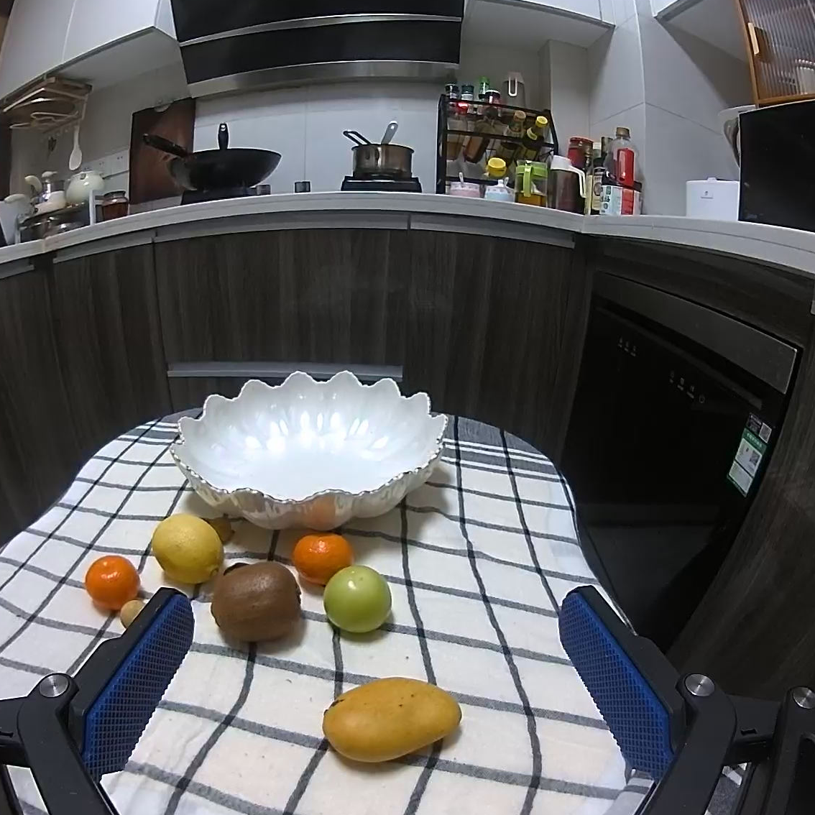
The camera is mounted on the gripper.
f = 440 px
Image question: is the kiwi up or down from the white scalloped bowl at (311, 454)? down
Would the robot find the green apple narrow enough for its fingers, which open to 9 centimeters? Yes
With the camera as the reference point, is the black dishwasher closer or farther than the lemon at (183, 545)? farther
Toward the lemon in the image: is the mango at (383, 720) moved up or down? up
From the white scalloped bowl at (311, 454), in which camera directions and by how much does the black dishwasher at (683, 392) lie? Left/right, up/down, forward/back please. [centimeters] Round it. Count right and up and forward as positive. [+51, +9, -2]
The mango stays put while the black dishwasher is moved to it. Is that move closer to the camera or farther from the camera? closer
